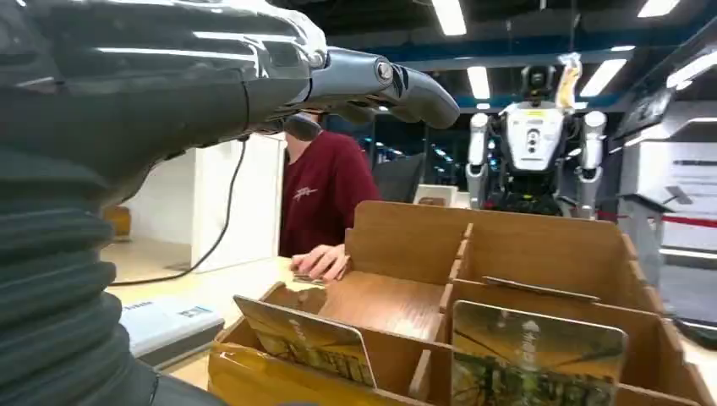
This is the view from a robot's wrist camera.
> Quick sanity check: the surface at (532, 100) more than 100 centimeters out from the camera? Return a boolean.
true
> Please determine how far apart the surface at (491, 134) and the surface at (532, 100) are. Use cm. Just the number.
26.8
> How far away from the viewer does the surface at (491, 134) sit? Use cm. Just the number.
203.6
